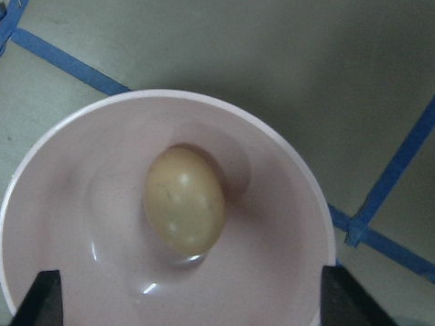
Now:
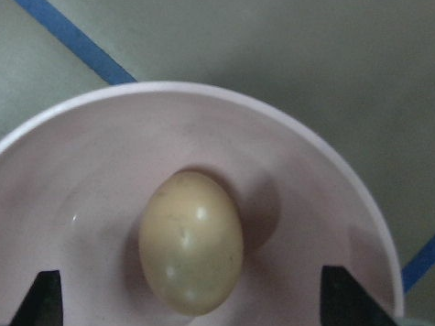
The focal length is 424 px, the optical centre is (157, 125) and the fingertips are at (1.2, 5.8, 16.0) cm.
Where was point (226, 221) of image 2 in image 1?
[205, 181]
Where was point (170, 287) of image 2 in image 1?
[176, 236]
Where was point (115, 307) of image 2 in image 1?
[143, 259]
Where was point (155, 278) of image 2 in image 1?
[162, 232]
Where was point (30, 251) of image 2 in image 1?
[71, 229]
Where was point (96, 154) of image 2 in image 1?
[102, 148]
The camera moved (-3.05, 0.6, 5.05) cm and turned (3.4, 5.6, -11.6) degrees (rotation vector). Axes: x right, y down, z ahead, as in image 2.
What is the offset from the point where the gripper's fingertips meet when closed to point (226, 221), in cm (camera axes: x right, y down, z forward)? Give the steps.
Match in image 1: (205, 181)
Lens distortion: small
With the camera's turn undone = (205, 181) rotated by (-3.4, -5.6, 11.6) degrees = (149, 211)
Shift in x = 149 − 226 = -77 px
Pixels from centre = 149 − 157 = -8 px
Depth = (focal length × move right − pixels from centre × move ahead) ÷ shift = (424 × (-3.05) − (-8) × 5.05) ÷ (-77) = (-1293.2 − (-40.4)) ÷ (-77) = -1252.8 ÷ (-77) = 16.3 cm
Right of the camera = (x − centre x) × depth ÷ focal length = (226 − 157) × 16.3 ÷ 424 = 2.7 cm
Down from the camera = (y − centre y) × depth ÷ focal length = (221 − 125) × 16.3 ÷ 424 = 3.7 cm
From the fingertips = (right, down, depth) − fingertips = (2.7, 3.7, 16.3) − (1.2, 5.8, 16.0) = (1.5, -2.1, 0.3) cm
Would closing now pinch that exact spot? no
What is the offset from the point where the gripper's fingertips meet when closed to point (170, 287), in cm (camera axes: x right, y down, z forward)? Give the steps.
Match in image 1: (176, 236)
Lens distortion: small
With the camera's turn undone = (176, 236) rotated by (-3.4, -5.6, 11.6) degrees = (109, 261)
Shift in x = 109 − 170 = -61 px
Pixels from centre = 109 − 157 = -48 px
Depth = (focal length × move right − pixels from centre × move ahead) ÷ shift = (424 × (-3.05) − (-48) × 5.05) ÷ (-61) = (-1293.2 − (-242.4)) ÷ (-61) = -1050.8 ÷ (-61) = 17.2 cm
Right of the camera = (x − centre x) × depth ÷ focal length = (170 − 157) × 17.2 ÷ 424 = 0.5 cm
Down from the camera = (y − centre y) × depth ÷ focal length = (287 − 125) × 17.2 ÷ 424 = 6.6 cm
From the fingertips = (right, down, depth) − fingertips = (0.5, 6.6, 17.2) − (1.2, 5.8, 16.0) = (-0.7, 0.8, 1.2) cm
Would closing now pinch that exact spot? maybe
